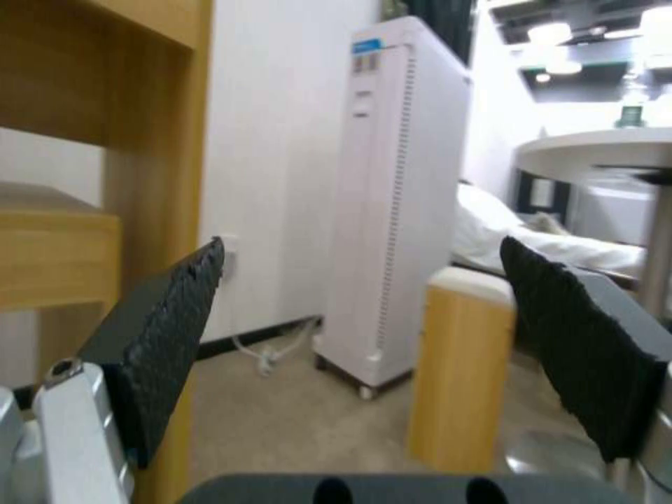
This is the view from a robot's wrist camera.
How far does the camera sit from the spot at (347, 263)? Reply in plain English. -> The camera is 4.3 feet from the spot at (347, 263).
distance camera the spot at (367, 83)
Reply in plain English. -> Depth: 4.0 feet.
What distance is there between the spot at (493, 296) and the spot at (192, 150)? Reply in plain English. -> Close to 2.5 feet.
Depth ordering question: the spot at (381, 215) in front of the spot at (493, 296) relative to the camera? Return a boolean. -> false
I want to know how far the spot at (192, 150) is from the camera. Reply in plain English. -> I'd estimate 1.7 feet.
